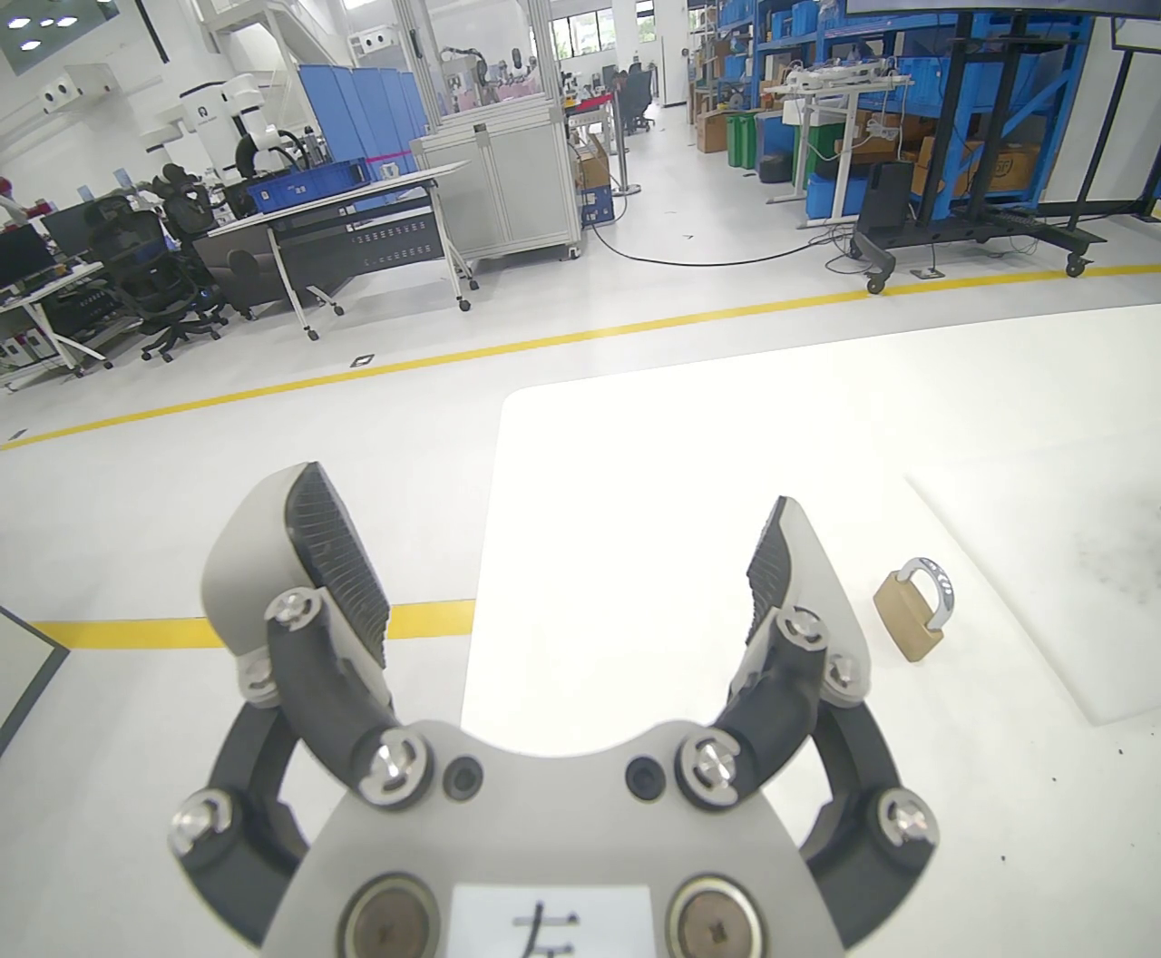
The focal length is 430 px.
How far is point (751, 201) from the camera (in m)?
3.628
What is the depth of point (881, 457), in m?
0.360
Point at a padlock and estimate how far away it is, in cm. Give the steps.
Location: (912, 612)
Opposite edges: (895, 571), (941, 639)
Apparent size = sqrt((941 - 895)^2 + (639 - 571)^2) = 82 px
Actual size ≈ 4.3 cm
Distance = focal length * actual size / apparent size = 430 * 4.3 / 82 = 22.5 cm
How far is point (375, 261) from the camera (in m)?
2.942
